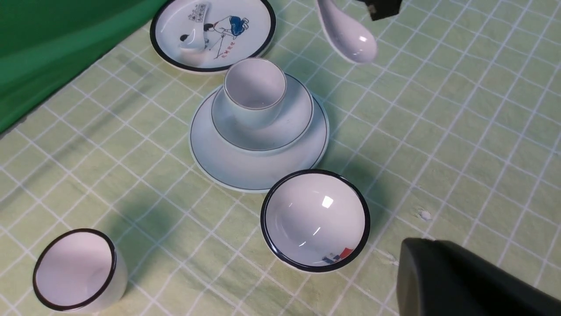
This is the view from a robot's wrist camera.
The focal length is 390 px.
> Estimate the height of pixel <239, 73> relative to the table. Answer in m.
0.087 m
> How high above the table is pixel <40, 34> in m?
0.072 m
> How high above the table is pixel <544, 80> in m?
0.000 m
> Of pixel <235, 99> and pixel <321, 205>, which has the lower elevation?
Pixel <321, 205>
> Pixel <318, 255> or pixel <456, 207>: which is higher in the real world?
Pixel <318, 255>
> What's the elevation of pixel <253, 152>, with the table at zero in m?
0.027 m
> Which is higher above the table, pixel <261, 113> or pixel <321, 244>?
Pixel <261, 113>
